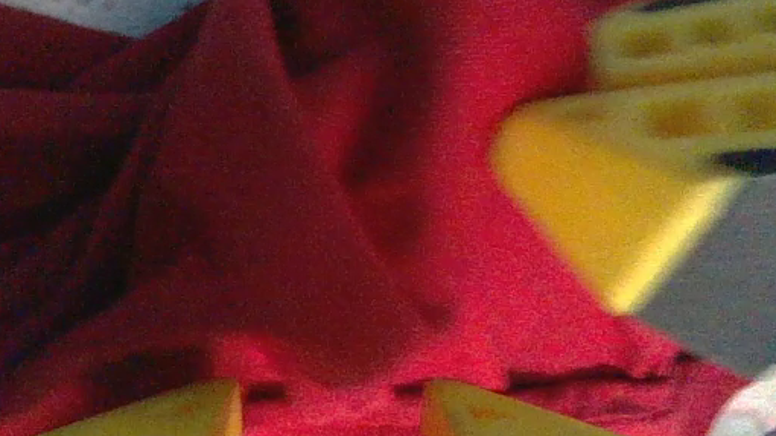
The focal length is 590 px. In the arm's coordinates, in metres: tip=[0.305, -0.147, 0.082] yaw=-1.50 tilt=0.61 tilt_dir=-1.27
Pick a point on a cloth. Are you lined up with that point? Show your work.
Cloth: at (89, 221)
Spot straight below the gripper: (184, 263)
Offset right in the image: about -0.022 m
Offset up in the image: about 0.018 m
Image right, in the arm's axes = (cos(yaw), sin(yaw)) = (cos(-1.50), sin(-1.50)) = (0.071, -0.997)
Image up, in the arm's axes = (-sin(yaw), cos(yaw)) = (0.997, 0.071)
Move = offset right * image right + offset up * image up = -0.022 * (0.071, -0.997) + 0.018 * (0.997, 0.071) = (0.016, 0.023) m
Target = tip + move = (0.305, -0.147) + (0.016, 0.023) = (0.321, -0.124) m
Distance to move = sqrt(0.016^2 + 0.023^2) = 0.028 m
Lined up (within 0.02 m)? 0.028 >= 0.02, so no
